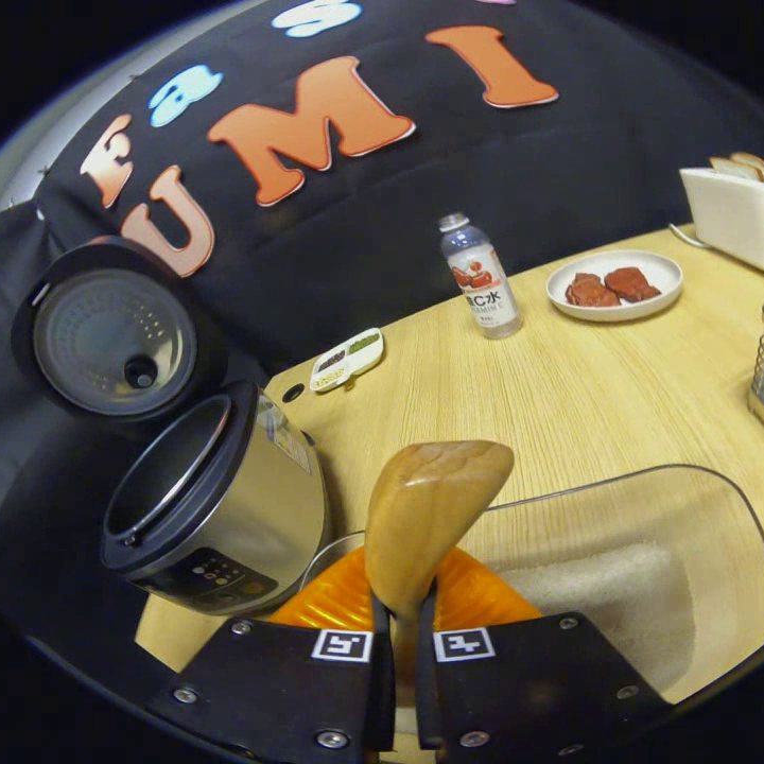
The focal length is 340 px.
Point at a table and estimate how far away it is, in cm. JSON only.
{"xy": [600, 393], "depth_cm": 28.8}
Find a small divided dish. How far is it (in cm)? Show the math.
Location: (348, 359)
Edges: (309, 383), (384, 339)
Apparent size = √((384 − 309)² + (383 − 339)²) = 87 px
Physical size ≈ 16.6 cm
Depth = focal length × physical size ÷ apparent size = 340 × 16.6 ÷ 87 = 64.9 cm
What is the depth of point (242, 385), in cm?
28.7
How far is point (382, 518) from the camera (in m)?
0.083
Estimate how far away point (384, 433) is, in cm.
41.1
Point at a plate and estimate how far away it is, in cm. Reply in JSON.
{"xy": [615, 287], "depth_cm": 38.0}
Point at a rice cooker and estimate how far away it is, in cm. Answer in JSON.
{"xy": [218, 504], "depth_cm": 17.4}
